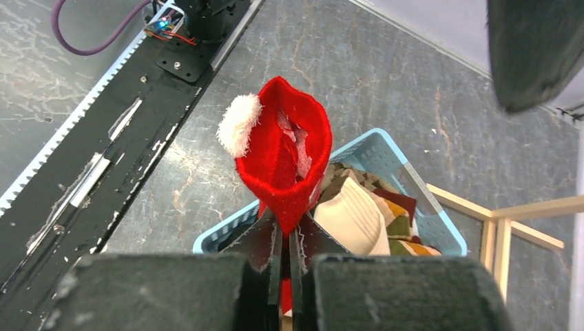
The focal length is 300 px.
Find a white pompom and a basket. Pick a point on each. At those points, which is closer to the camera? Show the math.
White pompom: pixel (237, 123), depth ≈ 11.0 cm
Basket: pixel (372, 153), depth ≈ 44.7 cm
Comparison: 11.0 < 44.7
Answer: white pompom
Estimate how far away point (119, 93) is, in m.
0.427
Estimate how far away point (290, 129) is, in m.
0.129
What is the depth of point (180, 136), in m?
0.434
